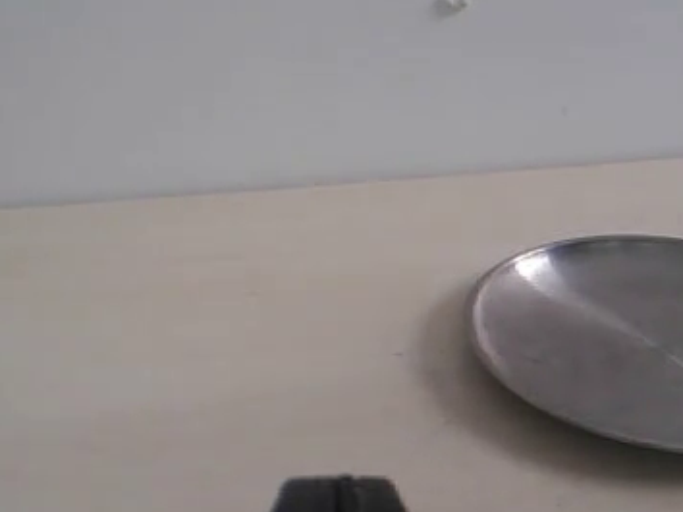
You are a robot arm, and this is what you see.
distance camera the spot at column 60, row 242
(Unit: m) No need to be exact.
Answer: ~0.64 m
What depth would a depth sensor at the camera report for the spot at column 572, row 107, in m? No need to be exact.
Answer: ~0.69 m
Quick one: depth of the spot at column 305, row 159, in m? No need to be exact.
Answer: ~0.69 m
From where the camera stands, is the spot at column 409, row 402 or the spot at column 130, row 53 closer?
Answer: the spot at column 409, row 402
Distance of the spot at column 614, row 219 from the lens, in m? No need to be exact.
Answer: ~0.64 m
